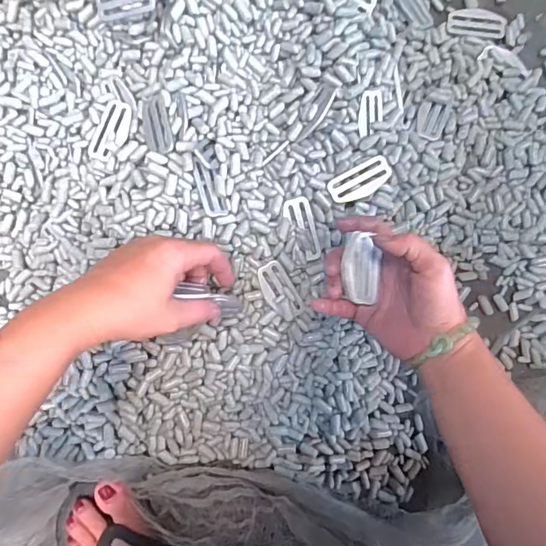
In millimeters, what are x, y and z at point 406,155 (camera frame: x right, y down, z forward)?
(129, -114, 435)

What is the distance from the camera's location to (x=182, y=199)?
1.317ft

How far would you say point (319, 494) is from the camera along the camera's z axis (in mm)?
435

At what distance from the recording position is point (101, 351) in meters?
0.425

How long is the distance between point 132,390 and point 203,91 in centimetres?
28.8

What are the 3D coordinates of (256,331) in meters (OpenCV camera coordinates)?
(-0.015, 0.056, 0.433)

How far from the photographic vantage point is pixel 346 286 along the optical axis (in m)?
0.377

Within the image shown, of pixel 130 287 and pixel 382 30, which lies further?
pixel 382 30

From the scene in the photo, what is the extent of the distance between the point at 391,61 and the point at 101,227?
0.316 meters

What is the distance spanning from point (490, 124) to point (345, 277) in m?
0.237

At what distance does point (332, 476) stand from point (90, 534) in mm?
239

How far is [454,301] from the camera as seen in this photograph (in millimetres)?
334

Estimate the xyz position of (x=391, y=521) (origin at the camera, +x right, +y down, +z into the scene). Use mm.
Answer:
(114, 237, 435)

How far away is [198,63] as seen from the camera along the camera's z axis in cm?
42.2

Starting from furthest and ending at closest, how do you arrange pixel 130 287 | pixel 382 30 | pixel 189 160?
pixel 382 30, pixel 189 160, pixel 130 287

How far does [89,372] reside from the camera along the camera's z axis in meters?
0.434

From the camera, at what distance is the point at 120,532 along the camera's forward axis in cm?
43.6

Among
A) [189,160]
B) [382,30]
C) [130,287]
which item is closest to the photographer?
[130,287]

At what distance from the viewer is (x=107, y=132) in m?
0.422

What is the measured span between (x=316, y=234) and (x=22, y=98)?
30.4cm

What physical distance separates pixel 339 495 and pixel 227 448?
122mm
